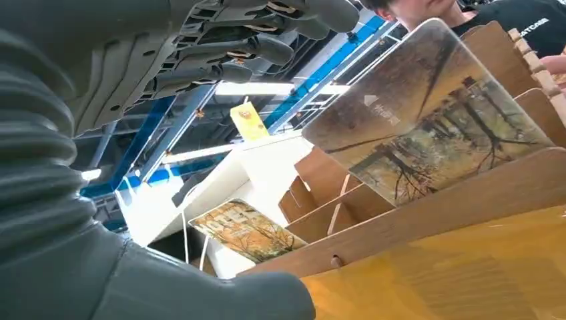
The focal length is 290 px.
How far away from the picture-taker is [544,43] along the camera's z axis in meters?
0.595

